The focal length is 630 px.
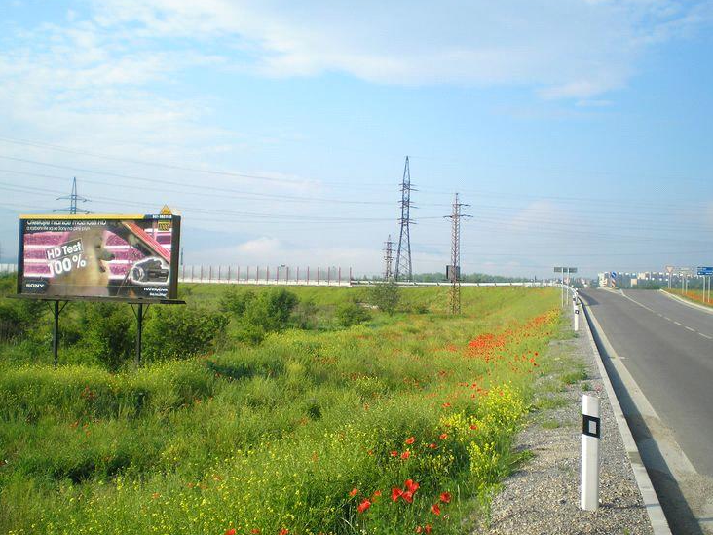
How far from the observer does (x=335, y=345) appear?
21.1 metres

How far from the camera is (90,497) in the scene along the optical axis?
760cm

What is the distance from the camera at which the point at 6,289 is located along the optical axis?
3611 cm

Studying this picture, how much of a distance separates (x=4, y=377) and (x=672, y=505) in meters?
11.9

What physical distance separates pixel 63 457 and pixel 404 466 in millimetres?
5493

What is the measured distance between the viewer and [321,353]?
62.4ft

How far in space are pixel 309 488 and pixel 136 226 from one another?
1276 centimetres

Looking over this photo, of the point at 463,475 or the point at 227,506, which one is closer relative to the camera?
the point at 227,506

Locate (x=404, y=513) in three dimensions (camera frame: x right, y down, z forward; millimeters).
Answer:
(429, 2187, 5605)

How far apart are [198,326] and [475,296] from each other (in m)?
50.0

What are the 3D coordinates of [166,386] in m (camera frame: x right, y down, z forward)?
(-3.99, 2.49, 13.18)

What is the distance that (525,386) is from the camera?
1149cm

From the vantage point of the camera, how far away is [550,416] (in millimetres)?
9216

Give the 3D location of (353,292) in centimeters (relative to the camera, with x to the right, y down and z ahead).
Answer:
(-37, 277, 6844)

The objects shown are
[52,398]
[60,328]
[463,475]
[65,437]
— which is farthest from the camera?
[60,328]

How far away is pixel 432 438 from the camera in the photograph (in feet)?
25.5

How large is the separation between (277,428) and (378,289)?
145 ft

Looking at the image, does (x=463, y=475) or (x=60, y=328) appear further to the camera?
(x=60, y=328)

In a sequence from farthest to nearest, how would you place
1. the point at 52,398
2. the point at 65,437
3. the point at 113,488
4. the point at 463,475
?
the point at 52,398 → the point at 65,437 → the point at 113,488 → the point at 463,475

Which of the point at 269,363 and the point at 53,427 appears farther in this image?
the point at 269,363

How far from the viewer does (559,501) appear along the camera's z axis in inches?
216

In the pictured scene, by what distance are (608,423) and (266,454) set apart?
188 inches

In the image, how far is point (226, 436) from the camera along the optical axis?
33.1 ft
